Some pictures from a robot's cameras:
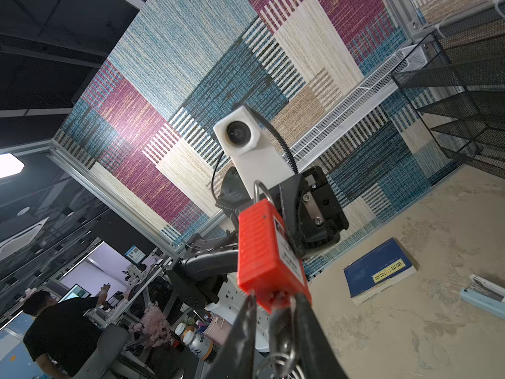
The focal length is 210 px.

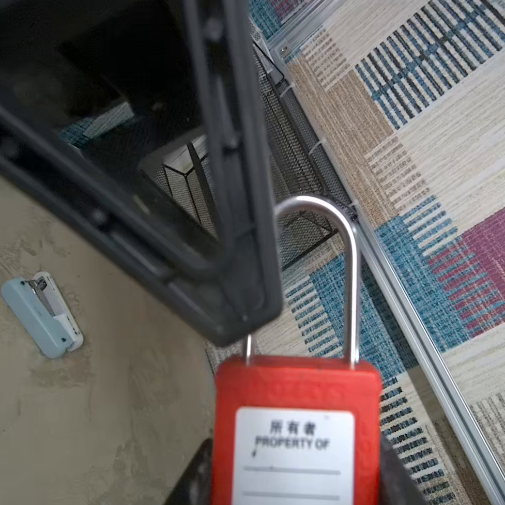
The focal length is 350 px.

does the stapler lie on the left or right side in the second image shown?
Left.
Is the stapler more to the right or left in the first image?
Right.
